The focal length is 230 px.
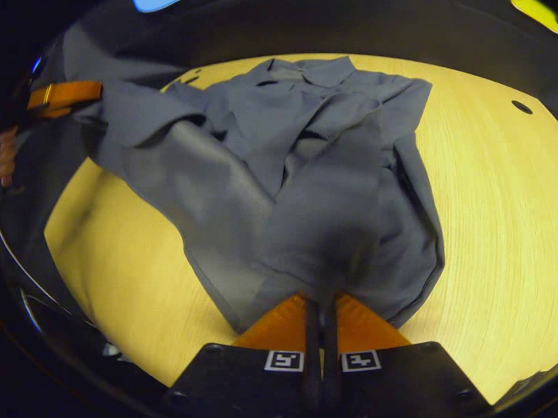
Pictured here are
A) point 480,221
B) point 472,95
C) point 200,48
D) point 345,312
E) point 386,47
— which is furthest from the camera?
point 200,48

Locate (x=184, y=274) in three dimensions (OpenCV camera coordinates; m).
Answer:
(-0.089, 0.068, 0.185)

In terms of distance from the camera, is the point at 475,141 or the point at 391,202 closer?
the point at 391,202

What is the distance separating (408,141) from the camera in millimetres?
177

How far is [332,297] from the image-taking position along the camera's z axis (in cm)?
13.2

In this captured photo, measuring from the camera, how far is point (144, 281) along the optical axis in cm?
19.0

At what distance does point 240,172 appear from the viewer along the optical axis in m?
0.186

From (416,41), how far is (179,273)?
62.9 centimetres

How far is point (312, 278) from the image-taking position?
0.146 m

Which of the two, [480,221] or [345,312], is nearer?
[345,312]

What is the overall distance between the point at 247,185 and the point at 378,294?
5.39 inches

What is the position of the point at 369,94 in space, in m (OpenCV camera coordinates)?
(0.112, -0.170, 0.237)

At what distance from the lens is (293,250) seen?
0.159 metres

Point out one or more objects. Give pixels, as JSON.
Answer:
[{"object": "shirt", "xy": [318, 172]}]

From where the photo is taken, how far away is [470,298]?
10.6 cm

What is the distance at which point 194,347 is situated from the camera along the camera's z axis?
0.468ft

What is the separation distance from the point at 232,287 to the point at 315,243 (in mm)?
75
